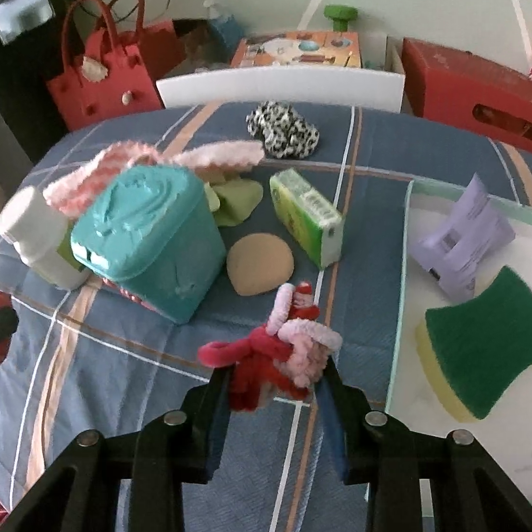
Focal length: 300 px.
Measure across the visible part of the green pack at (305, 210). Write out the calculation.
Actual span ≈ 7.5 cm
Opposite edges: (276, 173), (340, 255)
Apparent span = √((340 - 276)² + (255 - 173)²) = 104 px
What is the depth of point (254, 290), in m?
0.207
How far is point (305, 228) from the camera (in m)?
0.193
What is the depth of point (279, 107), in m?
0.270
